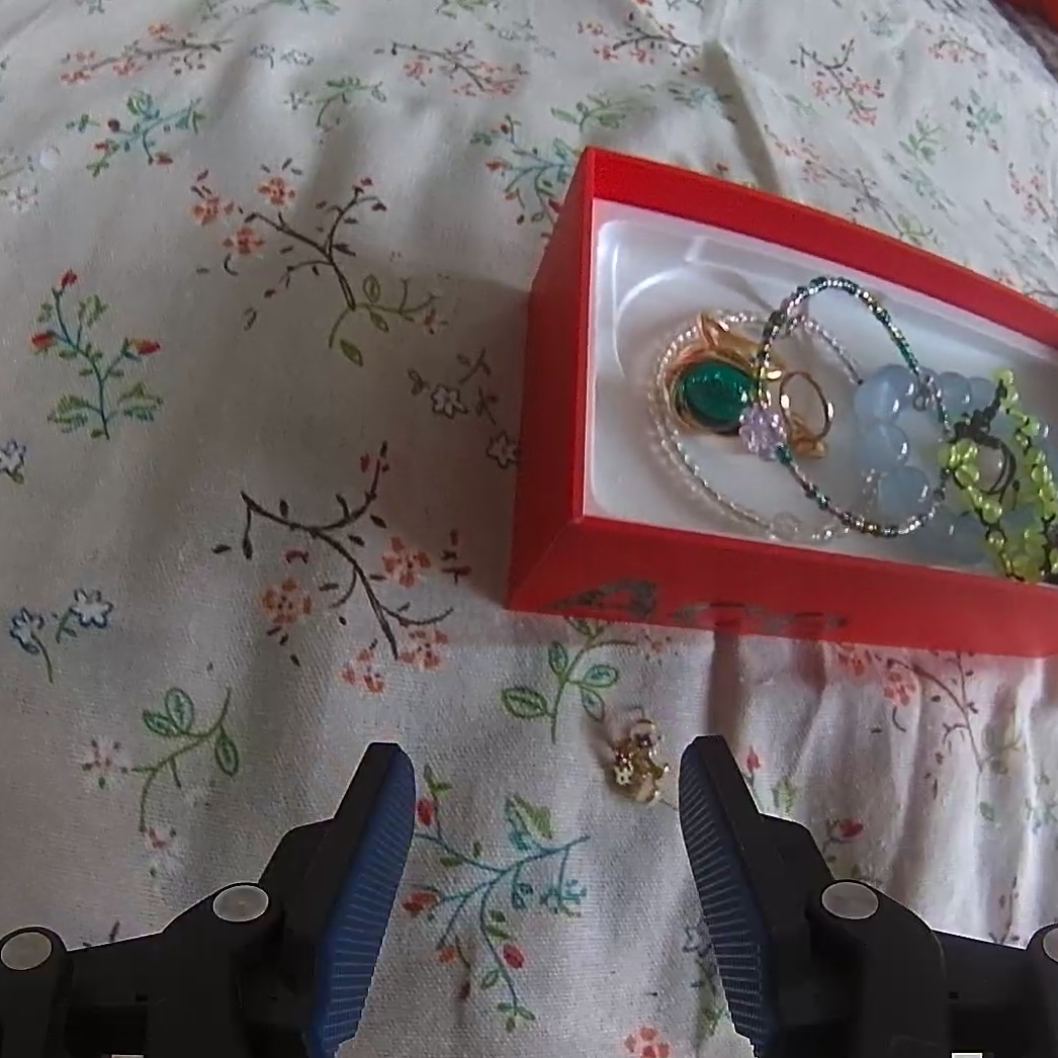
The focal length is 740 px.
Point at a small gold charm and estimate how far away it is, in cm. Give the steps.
Position in the image: (639, 776)
Edges: (624, 792), (657, 735)
Size in the image = √((657 - 624)² + (792 - 735)²) = 66 px
Actual size ≈ 1.5 cm
Distance from the camera = focal length · actual size / size in the image = 740 · 1.5 / 66 = 16.8 cm
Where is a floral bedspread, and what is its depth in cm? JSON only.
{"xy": [150, 205], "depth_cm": 16.5}
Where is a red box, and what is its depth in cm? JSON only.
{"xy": [578, 561], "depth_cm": 13.4}
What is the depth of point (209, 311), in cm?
16.2
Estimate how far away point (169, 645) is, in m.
0.136
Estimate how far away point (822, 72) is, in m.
0.305
